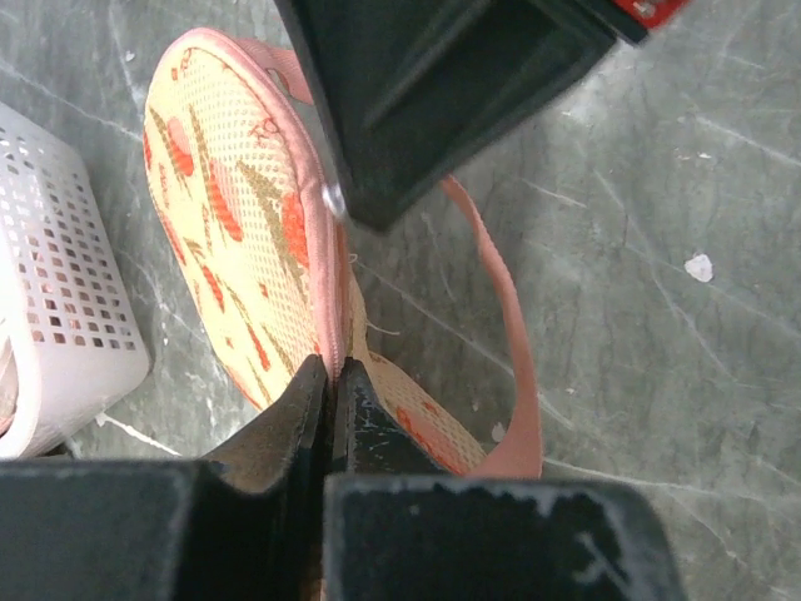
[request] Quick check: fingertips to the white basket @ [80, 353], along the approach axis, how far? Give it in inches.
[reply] About 3.3 in.
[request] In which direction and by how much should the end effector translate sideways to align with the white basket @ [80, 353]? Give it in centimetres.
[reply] Left 15.1 cm.
